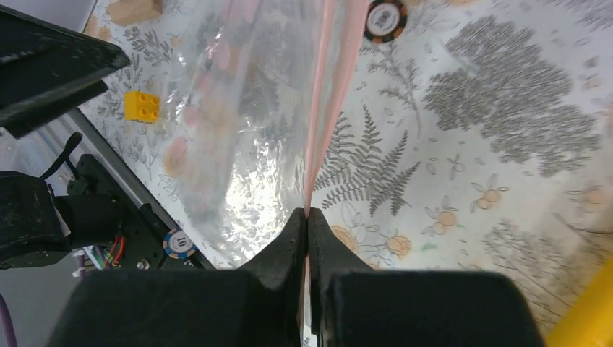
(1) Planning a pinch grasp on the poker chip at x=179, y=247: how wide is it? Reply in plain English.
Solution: The width across the poker chip at x=179, y=247 works out to 2.9 cm.
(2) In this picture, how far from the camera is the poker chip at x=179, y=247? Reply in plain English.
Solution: From the lens, the poker chip at x=179, y=247 is about 36.0 cm away.
